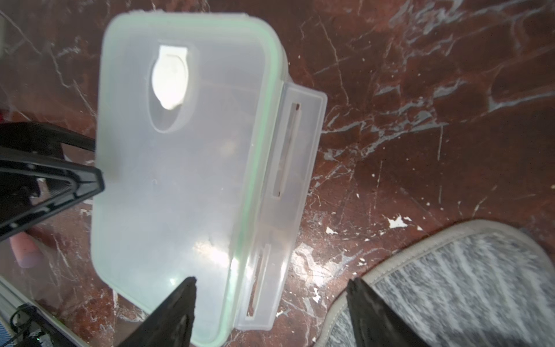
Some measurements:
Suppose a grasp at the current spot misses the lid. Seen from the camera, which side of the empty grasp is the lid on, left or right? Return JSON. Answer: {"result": "left"}
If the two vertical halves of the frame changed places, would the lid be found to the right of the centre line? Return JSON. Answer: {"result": "yes"}
